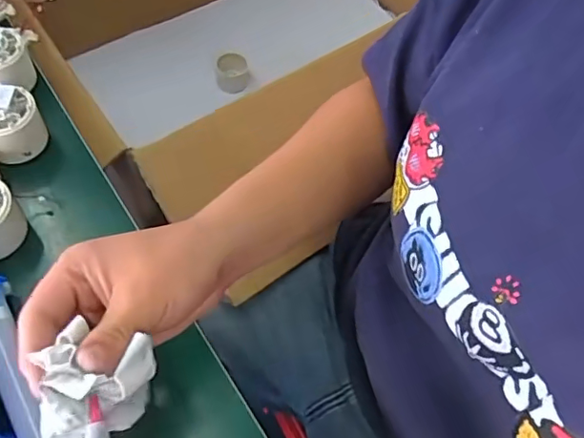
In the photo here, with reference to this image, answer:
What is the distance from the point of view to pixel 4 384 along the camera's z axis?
0.37 metres

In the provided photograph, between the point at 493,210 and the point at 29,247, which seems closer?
the point at 493,210

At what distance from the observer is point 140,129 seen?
3.518 ft

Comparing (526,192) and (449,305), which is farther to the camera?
(449,305)

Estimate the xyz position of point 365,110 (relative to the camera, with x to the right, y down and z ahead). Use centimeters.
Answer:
(6.3, -9.6, 46.4)

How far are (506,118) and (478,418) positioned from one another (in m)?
0.18

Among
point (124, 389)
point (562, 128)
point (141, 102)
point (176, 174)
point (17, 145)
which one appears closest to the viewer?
point (562, 128)

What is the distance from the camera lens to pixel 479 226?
291mm

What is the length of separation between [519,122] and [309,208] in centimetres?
18.2

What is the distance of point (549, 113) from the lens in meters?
0.25

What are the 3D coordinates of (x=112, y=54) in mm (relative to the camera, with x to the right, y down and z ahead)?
(-327, -300, 951)

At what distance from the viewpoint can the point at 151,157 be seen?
588 millimetres

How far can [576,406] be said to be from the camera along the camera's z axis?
0.25 m

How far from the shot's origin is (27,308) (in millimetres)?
291

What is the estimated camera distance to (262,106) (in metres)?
0.63

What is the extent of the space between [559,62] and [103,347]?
0.26m

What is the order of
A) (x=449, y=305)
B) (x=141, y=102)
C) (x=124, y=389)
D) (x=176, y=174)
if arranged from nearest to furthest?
(x=124, y=389) → (x=449, y=305) → (x=176, y=174) → (x=141, y=102)

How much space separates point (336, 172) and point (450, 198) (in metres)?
0.13

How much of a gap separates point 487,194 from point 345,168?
0.531 feet

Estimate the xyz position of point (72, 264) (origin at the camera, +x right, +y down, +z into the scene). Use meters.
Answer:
(-0.131, 0.027, 0.315)

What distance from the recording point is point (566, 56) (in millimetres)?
248

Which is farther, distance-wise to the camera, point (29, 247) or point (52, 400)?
point (29, 247)

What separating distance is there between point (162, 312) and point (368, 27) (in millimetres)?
901
